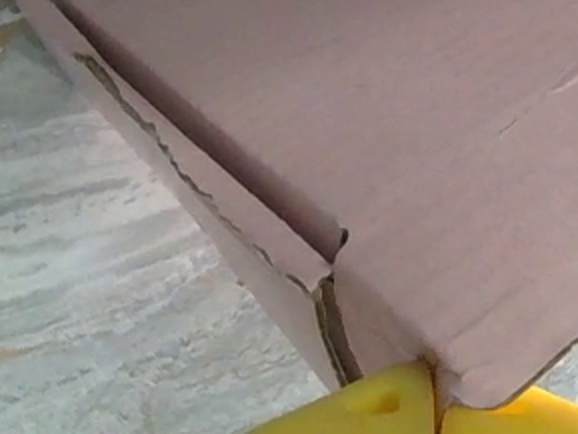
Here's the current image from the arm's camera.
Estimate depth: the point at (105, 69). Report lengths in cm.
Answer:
Somewhere near 14.9 cm.
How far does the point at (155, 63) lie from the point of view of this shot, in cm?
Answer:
13.9 cm.
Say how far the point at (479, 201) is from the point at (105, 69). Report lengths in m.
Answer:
They're about 0.082 m apart.
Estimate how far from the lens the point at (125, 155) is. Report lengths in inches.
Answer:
About 8.7 in from the camera.
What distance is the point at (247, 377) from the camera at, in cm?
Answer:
26.0 cm from the camera.
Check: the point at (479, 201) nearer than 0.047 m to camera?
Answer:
no
